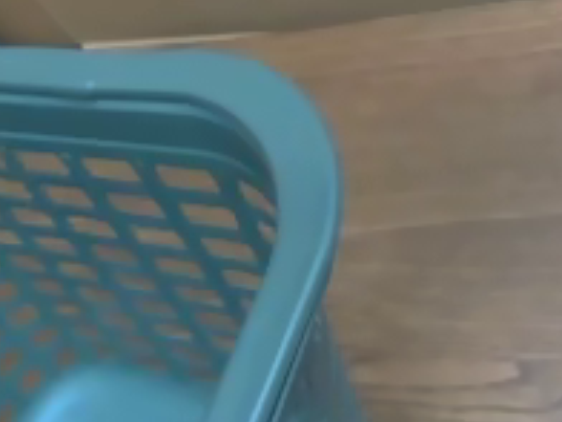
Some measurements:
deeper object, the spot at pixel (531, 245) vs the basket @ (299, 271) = the spot at pixel (531, 245)
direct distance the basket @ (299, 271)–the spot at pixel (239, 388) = 3.5 cm
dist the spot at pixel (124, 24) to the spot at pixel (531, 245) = 40.7 cm
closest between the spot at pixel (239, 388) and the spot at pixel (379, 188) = the spot at pixel (239, 388)
